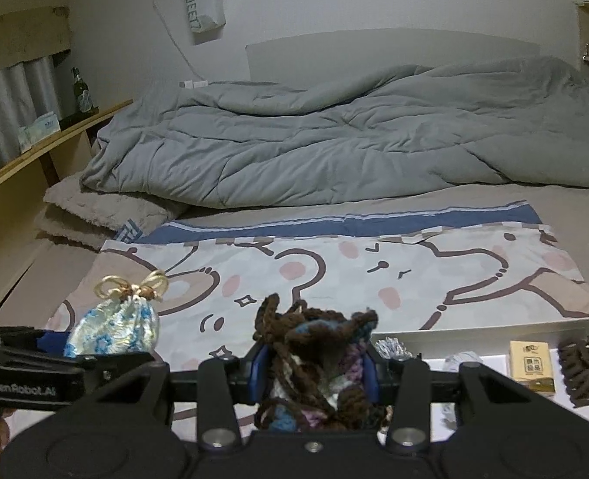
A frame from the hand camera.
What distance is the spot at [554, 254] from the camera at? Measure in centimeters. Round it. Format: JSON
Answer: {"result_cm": 42}
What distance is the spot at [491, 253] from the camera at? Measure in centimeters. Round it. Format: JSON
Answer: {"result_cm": 47}
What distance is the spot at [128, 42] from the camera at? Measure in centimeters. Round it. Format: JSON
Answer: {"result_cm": 109}
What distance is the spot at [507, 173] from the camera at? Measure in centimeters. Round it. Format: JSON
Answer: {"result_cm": 67}
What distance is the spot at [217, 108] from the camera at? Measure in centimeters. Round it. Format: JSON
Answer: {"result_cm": 96}
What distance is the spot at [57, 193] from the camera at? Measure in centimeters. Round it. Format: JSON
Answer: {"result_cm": 75}
